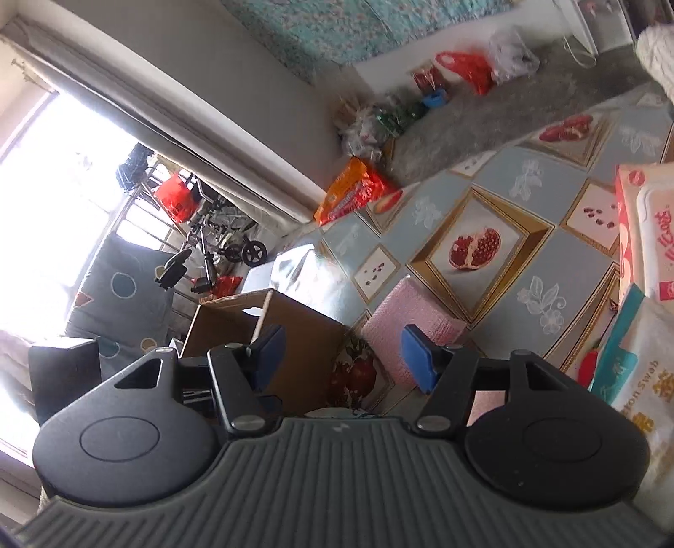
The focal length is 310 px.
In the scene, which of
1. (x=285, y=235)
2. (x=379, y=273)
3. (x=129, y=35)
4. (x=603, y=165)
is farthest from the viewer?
(x=285, y=235)

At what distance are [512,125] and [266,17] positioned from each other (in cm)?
134.9

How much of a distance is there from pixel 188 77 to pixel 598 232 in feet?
5.358

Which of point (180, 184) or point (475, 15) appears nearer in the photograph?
point (475, 15)

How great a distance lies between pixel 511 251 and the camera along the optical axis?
32.1cm

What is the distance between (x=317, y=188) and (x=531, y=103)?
1167 mm

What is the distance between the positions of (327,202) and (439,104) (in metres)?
0.787

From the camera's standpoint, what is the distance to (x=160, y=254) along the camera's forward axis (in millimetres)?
2381

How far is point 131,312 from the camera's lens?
6.997ft

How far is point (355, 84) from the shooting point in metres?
1.639

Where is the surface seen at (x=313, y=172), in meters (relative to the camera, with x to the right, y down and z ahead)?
(-0.152, -0.429, 1.678)

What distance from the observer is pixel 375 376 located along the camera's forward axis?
13.86 inches

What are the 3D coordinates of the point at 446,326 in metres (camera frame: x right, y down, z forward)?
(0.098, 0.070, 0.281)

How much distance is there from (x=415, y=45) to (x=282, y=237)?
4.653ft

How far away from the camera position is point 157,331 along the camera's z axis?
2.257m

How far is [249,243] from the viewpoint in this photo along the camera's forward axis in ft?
6.838

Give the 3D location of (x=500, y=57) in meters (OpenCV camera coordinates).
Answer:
(0.712, -0.869, 1.095)

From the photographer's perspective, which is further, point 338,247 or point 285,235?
point 285,235

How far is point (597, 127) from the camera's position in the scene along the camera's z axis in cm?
28.6

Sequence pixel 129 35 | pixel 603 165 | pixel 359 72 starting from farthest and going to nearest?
pixel 359 72 → pixel 129 35 → pixel 603 165

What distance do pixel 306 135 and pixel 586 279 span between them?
5.362ft

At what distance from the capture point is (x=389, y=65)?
4.822ft

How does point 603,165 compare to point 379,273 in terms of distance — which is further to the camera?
point 379,273
